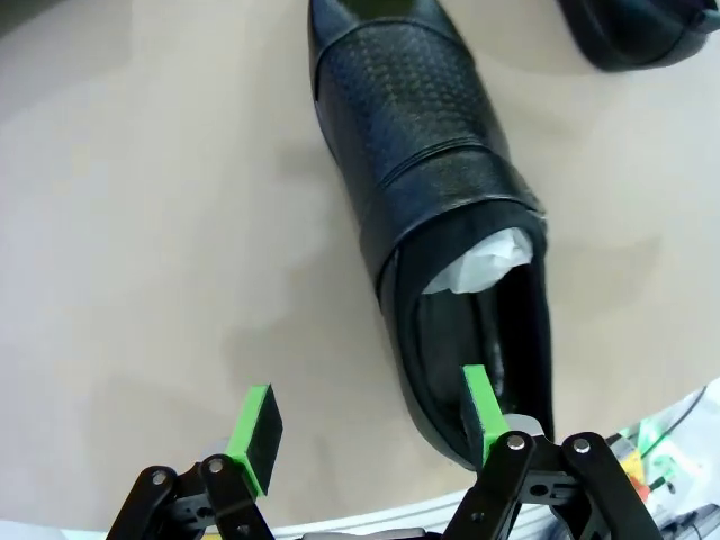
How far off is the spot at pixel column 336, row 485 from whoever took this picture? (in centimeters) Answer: Around 25.5 cm.
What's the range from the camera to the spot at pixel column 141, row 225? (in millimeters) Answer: Its depth is about 209 mm.
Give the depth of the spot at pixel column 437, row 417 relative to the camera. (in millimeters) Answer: I'd say 164 mm.
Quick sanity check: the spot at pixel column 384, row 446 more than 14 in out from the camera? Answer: No.
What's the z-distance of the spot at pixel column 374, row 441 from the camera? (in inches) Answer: About 9.8 in.
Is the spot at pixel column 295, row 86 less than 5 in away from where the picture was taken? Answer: No.
